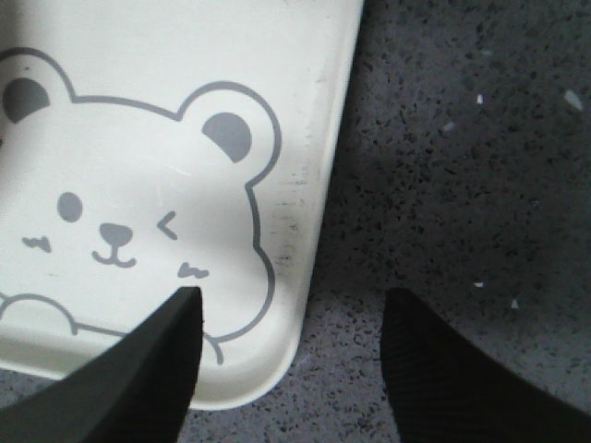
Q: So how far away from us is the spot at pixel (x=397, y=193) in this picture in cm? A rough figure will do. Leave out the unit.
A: 15
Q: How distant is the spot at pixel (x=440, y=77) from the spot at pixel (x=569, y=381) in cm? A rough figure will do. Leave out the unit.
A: 12
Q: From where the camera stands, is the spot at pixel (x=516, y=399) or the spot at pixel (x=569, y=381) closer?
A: spot at pixel (x=516, y=399)
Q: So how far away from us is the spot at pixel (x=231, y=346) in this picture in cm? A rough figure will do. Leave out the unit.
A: 17
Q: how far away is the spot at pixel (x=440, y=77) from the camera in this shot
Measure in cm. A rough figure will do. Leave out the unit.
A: 14
